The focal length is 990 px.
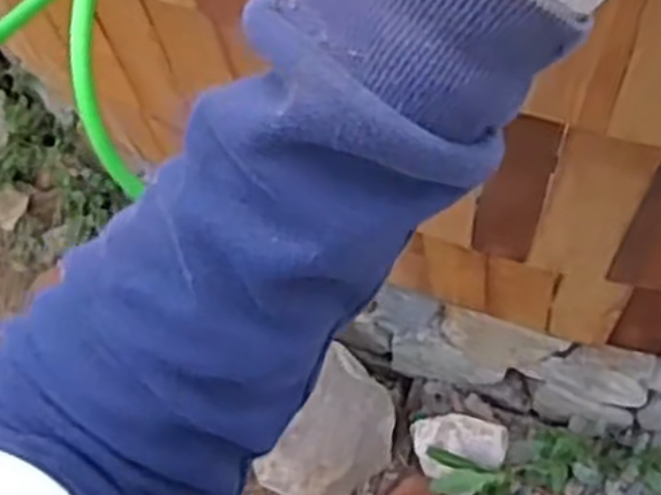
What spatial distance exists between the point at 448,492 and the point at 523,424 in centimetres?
20.2

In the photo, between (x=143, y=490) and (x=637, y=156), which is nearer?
(x=143, y=490)

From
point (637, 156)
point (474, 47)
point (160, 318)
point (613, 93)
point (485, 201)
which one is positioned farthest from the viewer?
point (485, 201)

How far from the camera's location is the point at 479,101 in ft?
0.909

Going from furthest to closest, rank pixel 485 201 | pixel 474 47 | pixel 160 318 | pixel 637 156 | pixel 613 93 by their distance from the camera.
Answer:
pixel 485 201, pixel 637 156, pixel 613 93, pixel 160 318, pixel 474 47

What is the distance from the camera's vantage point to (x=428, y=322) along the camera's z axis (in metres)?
1.459

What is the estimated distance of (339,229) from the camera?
0.291 meters

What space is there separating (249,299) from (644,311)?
95.9 centimetres

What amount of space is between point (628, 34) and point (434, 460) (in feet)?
3.326

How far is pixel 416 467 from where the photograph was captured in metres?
1.541

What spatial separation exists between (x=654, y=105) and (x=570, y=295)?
1.739 feet

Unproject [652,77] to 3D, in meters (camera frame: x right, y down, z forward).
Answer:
(0.207, -0.108, 0.651)

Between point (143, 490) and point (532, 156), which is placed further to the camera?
point (532, 156)

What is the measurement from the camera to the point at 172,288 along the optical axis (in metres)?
0.309

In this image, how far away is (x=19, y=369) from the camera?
13.42 inches

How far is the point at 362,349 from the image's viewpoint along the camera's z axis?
5.396 ft

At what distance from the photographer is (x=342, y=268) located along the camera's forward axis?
0.304 metres

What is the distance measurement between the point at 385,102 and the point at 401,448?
135.2 centimetres

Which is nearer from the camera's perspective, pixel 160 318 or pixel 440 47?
pixel 440 47

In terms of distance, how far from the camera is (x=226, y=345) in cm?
31.0

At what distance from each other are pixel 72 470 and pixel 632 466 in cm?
137.0

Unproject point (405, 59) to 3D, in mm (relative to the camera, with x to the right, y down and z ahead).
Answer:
(20, -48, 266)

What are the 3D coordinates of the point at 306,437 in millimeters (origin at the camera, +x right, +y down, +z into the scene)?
(-37, 293, 1502)
